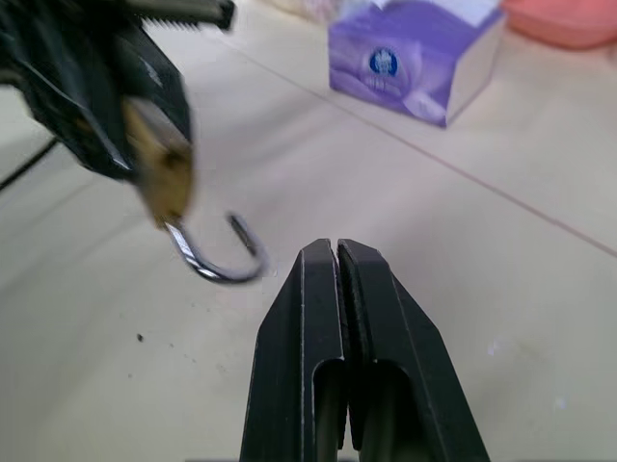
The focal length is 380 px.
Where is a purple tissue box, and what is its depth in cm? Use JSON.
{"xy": [415, 59], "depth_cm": 28.1}
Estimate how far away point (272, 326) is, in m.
0.068
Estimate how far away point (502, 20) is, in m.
0.303
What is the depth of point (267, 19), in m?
0.463
